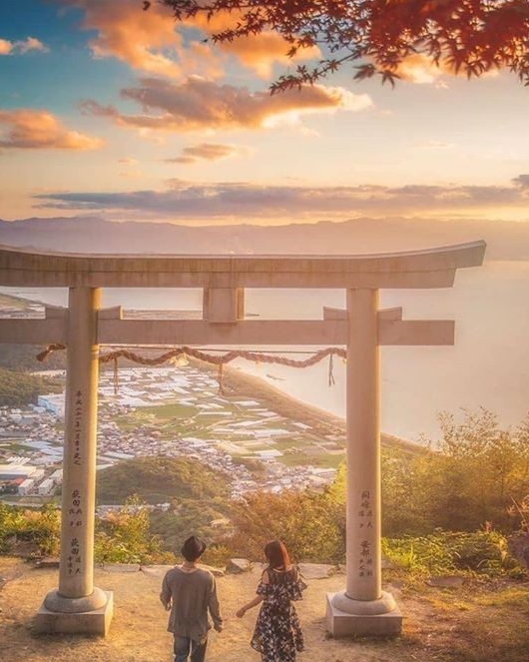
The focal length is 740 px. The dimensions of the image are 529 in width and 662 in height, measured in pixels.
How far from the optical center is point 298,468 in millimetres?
18080

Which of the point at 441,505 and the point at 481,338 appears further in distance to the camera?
the point at 481,338

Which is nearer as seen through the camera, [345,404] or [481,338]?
[345,404]

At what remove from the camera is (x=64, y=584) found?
9.11 meters

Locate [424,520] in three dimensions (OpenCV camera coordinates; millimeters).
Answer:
(2991, 3557, 13819)

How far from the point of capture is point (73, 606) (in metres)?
9.04

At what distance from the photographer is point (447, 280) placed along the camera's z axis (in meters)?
9.17

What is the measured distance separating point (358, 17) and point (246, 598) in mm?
7952

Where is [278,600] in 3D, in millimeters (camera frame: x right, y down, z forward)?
(154, 2864, 7720)

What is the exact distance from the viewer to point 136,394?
2361 cm

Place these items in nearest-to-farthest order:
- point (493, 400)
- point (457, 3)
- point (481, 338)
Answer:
point (457, 3)
point (493, 400)
point (481, 338)

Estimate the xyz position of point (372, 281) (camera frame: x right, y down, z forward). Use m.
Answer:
(1.33, -0.61, 9.21)

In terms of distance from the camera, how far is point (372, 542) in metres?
9.16

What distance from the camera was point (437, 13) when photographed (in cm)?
583

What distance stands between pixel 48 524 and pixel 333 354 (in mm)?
6620

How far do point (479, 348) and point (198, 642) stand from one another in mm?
20075

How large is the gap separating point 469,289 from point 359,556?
37.5 m

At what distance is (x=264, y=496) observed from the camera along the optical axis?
1493cm

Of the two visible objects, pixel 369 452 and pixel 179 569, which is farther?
pixel 369 452

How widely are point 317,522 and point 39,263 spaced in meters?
7.51

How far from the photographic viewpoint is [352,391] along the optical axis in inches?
365

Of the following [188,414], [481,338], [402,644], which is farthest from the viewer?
[481,338]

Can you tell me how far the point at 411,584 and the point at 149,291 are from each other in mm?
5837
